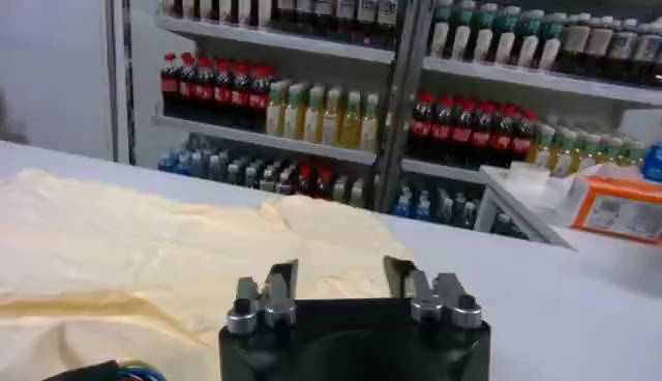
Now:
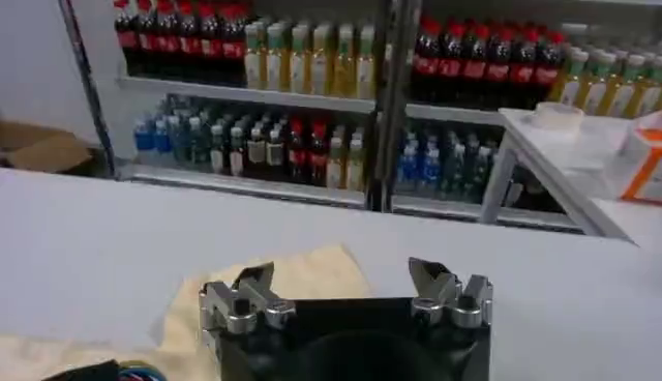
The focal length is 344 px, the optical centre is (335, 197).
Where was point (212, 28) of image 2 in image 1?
[243, 83]
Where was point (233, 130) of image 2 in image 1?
[247, 170]
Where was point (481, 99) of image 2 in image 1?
[467, 161]
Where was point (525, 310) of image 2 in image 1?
[486, 273]
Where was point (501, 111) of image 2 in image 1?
[482, 167]
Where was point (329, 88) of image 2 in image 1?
[337, 140]
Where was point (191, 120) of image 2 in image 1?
[212, 158]
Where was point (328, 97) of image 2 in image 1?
[335, 148]
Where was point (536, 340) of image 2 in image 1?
[492, 288]
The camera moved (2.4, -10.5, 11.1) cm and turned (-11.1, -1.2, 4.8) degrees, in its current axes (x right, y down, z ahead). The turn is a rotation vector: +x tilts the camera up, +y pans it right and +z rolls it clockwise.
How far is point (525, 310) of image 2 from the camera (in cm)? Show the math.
In image 1: (486, 273)
Lens distortion: small
Corrected for the turn = (486, 273) rotated by (11.1, 1.2, -4.8) degrees = (495, 193)
Shift in y = 193 - 310 = -117 px
Pixels from centre = 193 - 197 = -4 px
Depth = (focal length * move down - pixels from centre * move ahead) / shift = (344 * (-10.5) - (-4) * 11.1) / (-117) = (-3612 - (-44.4)) / (-117) = -3567.6 / (-117) = 30.5 cm
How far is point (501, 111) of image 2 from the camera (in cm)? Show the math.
In image 1: (482, 167)
Lens distortion: small
Corrected for the turn = (482, 167) rotated by (11.1, 1.2, -4.8) degrees = (491, 84)
Shift in y = 84 - 111 = -27 px
Pixels from centre = 84 - 197 = -113 px
Depth = (focal length * move down - pixels from centre * move ahead) / shift = (344 * (-10.5) - (-113) * 11.1) / (-27) = (-3612 - (-1254.3)) / (-27) = -2357.7 / (-27) = 87.3 cm
